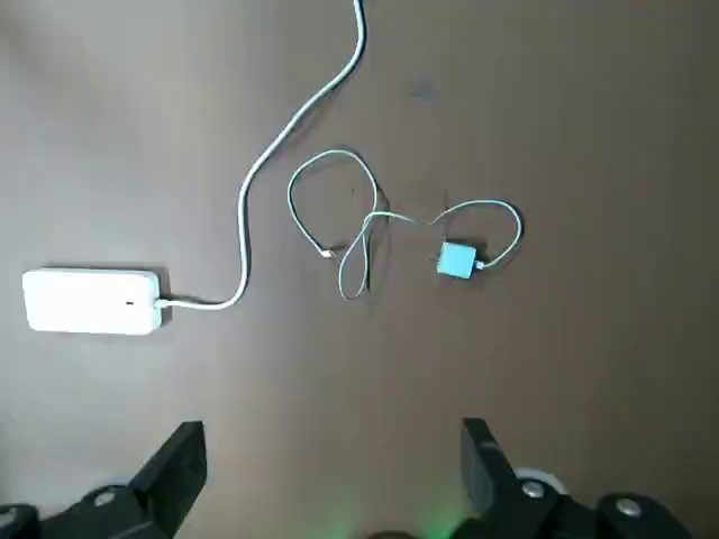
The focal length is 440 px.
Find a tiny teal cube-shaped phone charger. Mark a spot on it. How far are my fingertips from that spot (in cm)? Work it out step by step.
Where the fingertips would meet: at (337, 423), depth ≈ 15.6 cm
Tiny teal cube-shaped phone charger: at (455, 263), depth ≈ 58.1 cm
Forward = object depth - fingertip depth = 58.1 - 15.6 = 42.5 cm
Right of the fingertips ≈ 13.5 cm
Down from the fingertips ≈ -6.5 cm
Total distance = √(forward² + right² + down²) = √(42.5² + 13.5² + (-6.5)²) = 45.1 cm
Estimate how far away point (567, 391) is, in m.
0.639
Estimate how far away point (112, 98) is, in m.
0.575
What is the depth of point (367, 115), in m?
0.570
